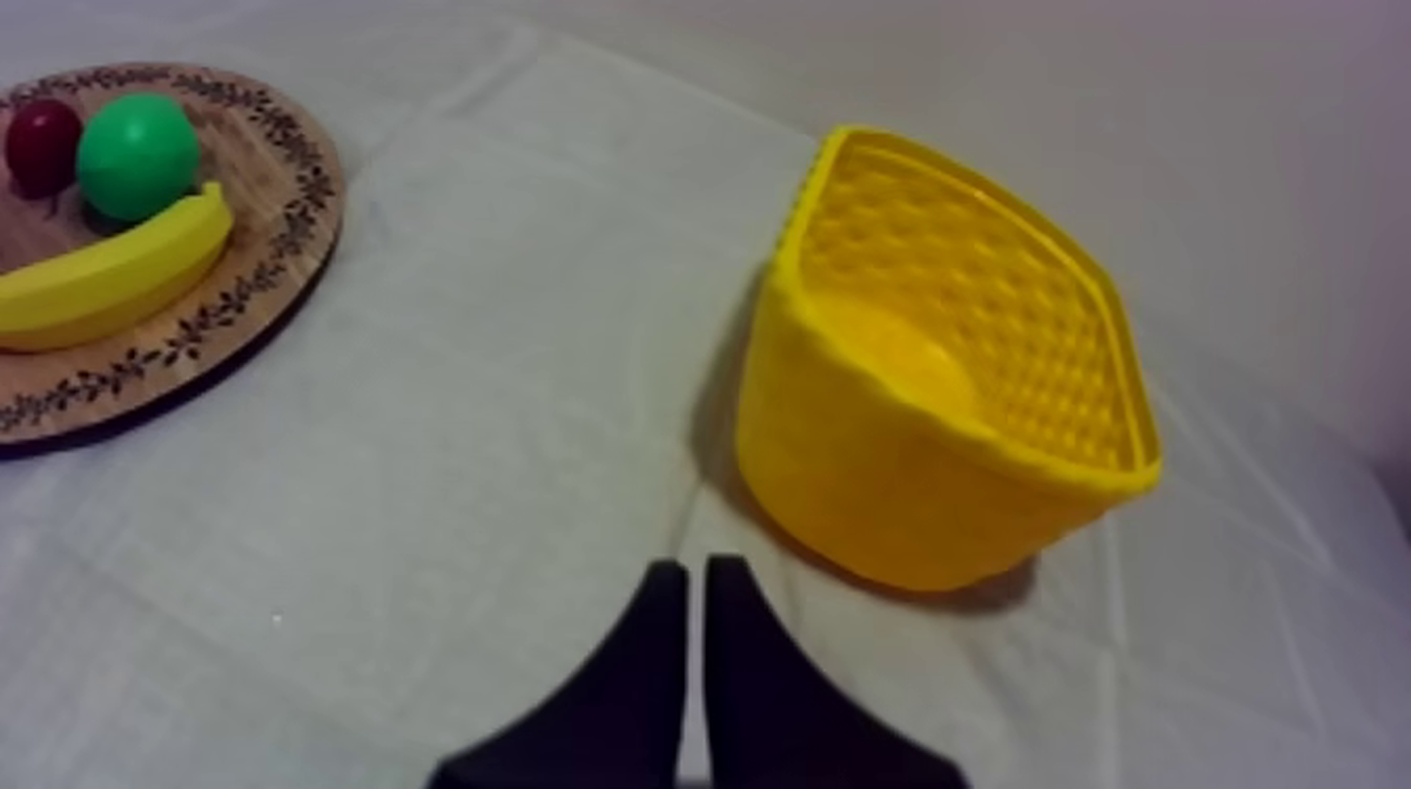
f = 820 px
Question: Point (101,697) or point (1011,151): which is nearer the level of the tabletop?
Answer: Point (101,697)

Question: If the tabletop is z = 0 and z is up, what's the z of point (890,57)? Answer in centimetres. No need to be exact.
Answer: 8 centimetres

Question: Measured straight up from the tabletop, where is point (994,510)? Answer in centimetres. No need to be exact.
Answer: 8 centimetres

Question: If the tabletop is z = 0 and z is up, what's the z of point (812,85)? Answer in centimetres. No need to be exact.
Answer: 4 centimetres

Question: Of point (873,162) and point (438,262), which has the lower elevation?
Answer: Point (438,262)

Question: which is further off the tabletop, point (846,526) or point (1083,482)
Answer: Point (1083,482)

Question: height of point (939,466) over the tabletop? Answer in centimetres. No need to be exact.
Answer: 9 centimetres

